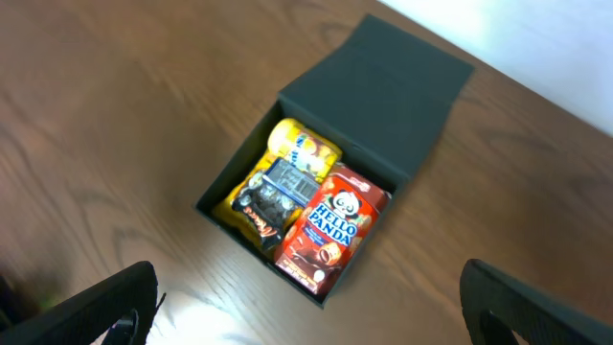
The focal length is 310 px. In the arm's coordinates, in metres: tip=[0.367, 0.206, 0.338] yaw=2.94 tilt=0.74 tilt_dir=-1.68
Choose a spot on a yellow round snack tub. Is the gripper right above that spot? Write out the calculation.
Yellow round snack tub: pixel (297, 145)
Spot straight below the gripper: (324, 274)
Offset right in the image ≈ -0.034 m
Offset up in the image ≈ 0.160 m
Image right, in the arm's axes = (cos(yaw), sin(yaw)) = (cos(2.94), sin(2.94)) = (-0.980, 0.200)
Image up, in the arm's axes = (-sin(yaw), cos(yaw)) = (-0.200, -0.980)
Move = offset right × image right + offset up × image up = -0.034 × (-0.980, 0.200) + 0.160 × (-0.200, -0.980) = (0.001, -0.164) m
New position = tip + move = (0.367, 0.206) + (0.001, -0.164) = (0.368, 0.042) m
Distance to move = √(0.001² + (-0.164)²) = 0.164 m
Lined up (within 0.02 m)? 0.164 ≥ 0.02, so no
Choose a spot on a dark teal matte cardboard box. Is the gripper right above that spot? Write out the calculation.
Dark teal matte cardboard box: pixel (375, 95)
Spot straight below the gripper: (324, 274)
Offset right in the image ≈ 0.077 m
Offset up in the image ≈ 0.248 m
Image right, in the arm's axes = (cos(yaw), sin(yaw)) = (cos(2.94), sin(2.94)) = (-0.980, 0.200)
Image up, in the arm's axes = (-sin(yaw), cos(yaw)) = (-0.200, -0.980)
Move = offset right × image right + offset up × image up = 0.077 × (-0.980, 0.200) + 0.248 × (-0.200, -0.980) = (-0.125, -0.228) m
New position = tip + move = (0.367, 0.206) + (-0.125, -0.228) = (0.242, -0.022) m
Distance to move = √((-0.125)² + (-0.228)²) = 0.260 m
Lined up (within 0.02 m)? 0.260 ≥ 0.02, so no
